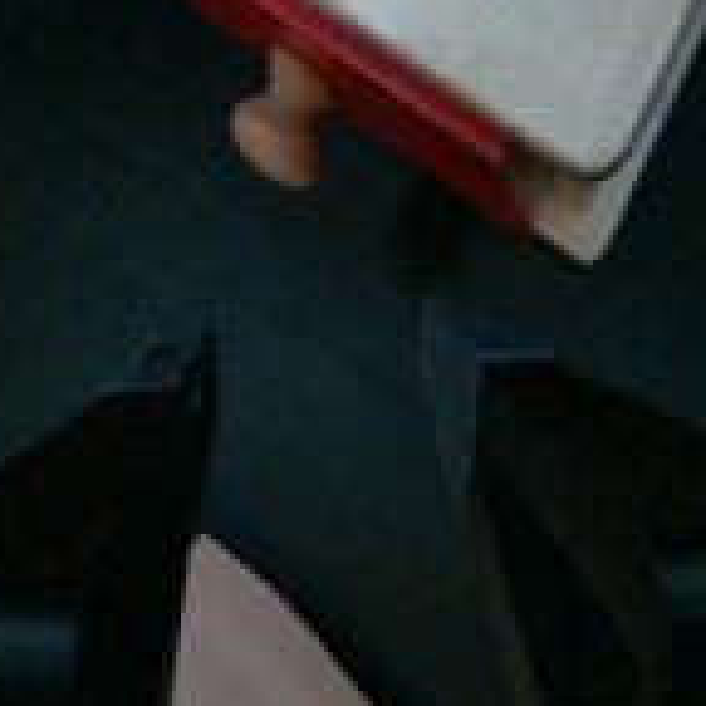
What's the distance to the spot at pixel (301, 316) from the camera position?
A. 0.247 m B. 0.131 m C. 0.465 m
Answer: A
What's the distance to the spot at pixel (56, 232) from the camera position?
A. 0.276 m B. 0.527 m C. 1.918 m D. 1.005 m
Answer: A
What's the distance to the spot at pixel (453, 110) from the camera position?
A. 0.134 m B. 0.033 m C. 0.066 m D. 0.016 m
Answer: A
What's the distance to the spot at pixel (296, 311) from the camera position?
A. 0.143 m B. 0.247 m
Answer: B
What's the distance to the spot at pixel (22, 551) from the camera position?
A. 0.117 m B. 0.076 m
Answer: B
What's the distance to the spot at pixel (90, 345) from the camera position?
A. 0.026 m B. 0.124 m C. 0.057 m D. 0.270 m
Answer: D
